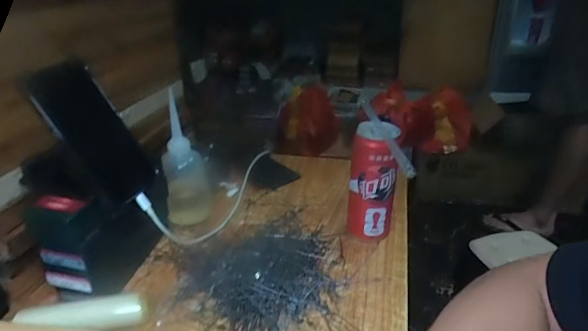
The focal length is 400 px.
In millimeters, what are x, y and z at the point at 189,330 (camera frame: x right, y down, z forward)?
(-106, 167, 404)

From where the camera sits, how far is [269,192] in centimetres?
64.4

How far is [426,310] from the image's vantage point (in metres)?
1.40

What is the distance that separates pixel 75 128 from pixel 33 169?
9.9 cm

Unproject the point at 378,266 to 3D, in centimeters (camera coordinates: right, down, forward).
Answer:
(10.1, 12.1, 48.0)

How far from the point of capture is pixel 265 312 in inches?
16.20

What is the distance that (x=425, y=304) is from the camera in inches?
55.72

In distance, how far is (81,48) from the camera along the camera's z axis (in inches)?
22.12

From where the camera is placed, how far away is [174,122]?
0.54 m

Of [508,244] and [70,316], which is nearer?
[70,316]

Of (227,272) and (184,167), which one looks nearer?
(227,272)

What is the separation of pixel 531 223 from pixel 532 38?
1.27 metres

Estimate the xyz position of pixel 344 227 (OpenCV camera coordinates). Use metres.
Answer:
(0.069, 0.086, 0.551)

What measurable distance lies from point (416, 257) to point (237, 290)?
53.74 inches

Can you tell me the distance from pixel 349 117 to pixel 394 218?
1756 millimetres

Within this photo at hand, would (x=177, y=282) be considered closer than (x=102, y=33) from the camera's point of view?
Yes

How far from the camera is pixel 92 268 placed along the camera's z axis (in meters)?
0.40

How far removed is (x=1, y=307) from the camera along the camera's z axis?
43.5 centimetres

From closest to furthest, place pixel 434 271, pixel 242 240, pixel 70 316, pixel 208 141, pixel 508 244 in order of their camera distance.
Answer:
pixel 70 316 < pixel 242 240 < pixel 508 244 < pixel 434 271 < pixel 208 141

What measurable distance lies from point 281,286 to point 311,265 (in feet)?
0.17

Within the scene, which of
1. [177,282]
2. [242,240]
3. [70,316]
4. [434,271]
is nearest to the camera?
[70,316]

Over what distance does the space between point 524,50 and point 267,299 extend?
257.4cm

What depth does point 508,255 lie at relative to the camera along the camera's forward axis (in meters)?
1.42
